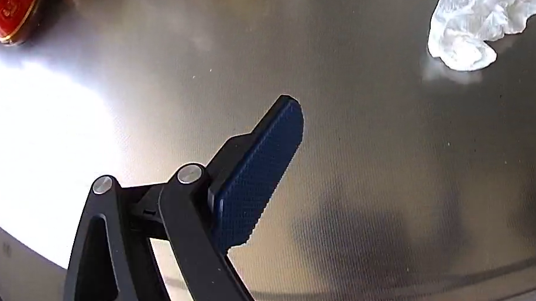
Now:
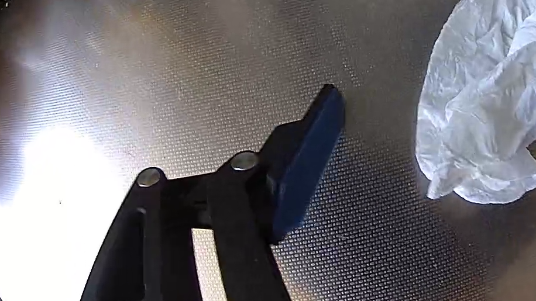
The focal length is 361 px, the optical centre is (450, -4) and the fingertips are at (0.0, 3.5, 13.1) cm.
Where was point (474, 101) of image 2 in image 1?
[460, 14]
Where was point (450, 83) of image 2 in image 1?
[449, 11]
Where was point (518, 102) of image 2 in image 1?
[485, 20]
